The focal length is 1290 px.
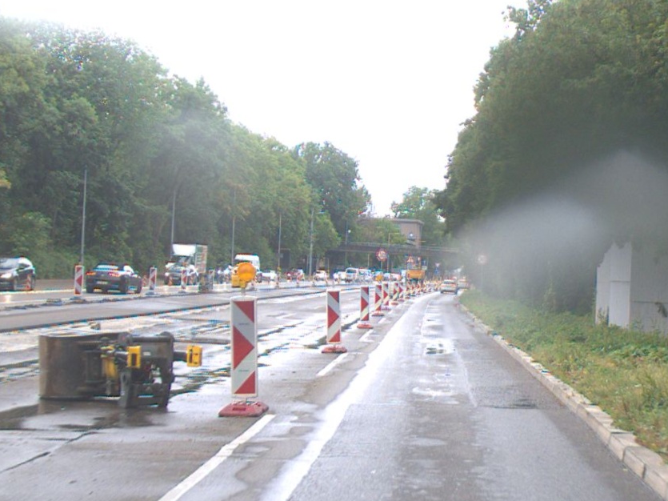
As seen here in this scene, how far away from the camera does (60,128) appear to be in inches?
2946

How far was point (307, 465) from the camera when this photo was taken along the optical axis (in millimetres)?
10558

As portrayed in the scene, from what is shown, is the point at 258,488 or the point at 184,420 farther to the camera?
the point at 184,420

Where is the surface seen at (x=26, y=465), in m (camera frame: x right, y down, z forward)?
(-2.39, 1.61, 10.39)

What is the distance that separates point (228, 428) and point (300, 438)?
907 millimetres

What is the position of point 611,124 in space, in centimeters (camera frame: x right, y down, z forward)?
(619, -269, 2845)

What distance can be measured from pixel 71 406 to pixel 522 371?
9107 mm

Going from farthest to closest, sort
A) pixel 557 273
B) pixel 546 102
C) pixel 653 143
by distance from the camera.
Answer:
pixel 557 273
pixel 546 102
pixel 653 143

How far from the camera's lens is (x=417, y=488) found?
31.6 ft

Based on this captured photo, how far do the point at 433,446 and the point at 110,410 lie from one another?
426cm

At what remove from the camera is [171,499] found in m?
8.91

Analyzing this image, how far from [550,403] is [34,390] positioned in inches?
256

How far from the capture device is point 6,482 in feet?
31.8

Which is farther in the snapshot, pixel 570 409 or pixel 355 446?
pixel 570 409

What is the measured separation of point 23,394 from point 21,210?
224 ft

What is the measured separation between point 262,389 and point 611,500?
8.96 m

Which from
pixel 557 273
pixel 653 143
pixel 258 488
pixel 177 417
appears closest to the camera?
pixel 258 488

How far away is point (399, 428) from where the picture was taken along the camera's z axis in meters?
13.5

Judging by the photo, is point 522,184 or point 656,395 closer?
point 656,395

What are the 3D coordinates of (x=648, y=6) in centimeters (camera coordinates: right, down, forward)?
(870, -646, 3528)

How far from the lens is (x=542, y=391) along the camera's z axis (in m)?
18.2

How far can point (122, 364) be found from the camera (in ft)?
48.9

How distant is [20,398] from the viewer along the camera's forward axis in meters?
15.5
